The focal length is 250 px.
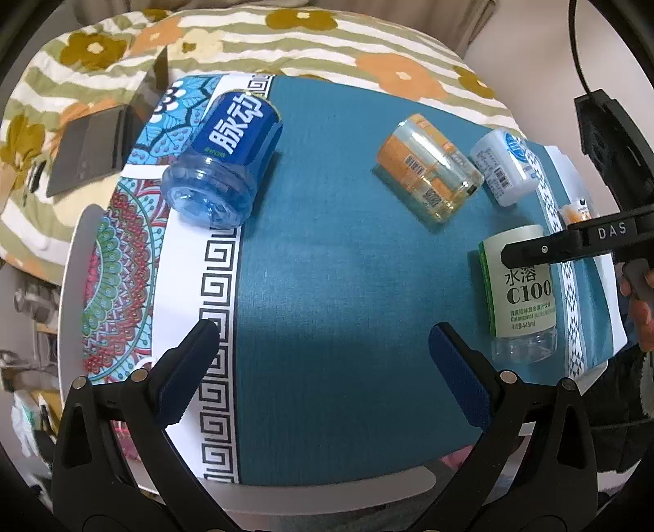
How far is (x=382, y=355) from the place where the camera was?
168 millimetres

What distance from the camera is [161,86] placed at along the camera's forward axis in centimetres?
43.4

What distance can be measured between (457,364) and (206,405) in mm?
155

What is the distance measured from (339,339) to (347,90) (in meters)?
0.269

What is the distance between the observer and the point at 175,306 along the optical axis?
152mm

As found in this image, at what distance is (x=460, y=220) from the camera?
222 millimetres

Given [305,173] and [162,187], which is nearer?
[162,187]

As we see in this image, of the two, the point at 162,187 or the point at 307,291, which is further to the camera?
the point at 307,291

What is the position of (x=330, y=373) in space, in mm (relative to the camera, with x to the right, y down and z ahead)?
(3, 84, 158)

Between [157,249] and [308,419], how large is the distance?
16.4 centimetres

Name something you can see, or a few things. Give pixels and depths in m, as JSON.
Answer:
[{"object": "blue cup", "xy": [222, 157], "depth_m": 0.129}, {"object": "teal mat", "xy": [348, 286], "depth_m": 0.181}, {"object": "green-label cup", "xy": [521, 295], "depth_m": 0.144}, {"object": "orange cup", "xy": [429, 167], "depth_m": 0.172}, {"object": "flowered quilt", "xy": [368, 37], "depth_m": 0.648}, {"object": "white cup", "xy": [507, 165], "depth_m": 0.201}]

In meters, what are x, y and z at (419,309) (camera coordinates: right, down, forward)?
(0.074, 0.046, 0.185)

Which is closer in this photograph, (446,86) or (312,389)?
(312,389)

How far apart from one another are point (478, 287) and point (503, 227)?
9.1cm

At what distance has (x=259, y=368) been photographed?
151mm

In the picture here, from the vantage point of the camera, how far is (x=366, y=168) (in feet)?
0.718

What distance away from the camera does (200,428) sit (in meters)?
0.126

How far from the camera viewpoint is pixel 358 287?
18.2 cm
